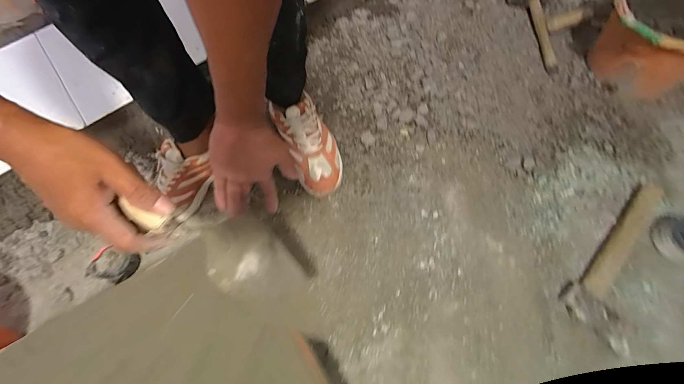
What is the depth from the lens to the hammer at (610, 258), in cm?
62.7
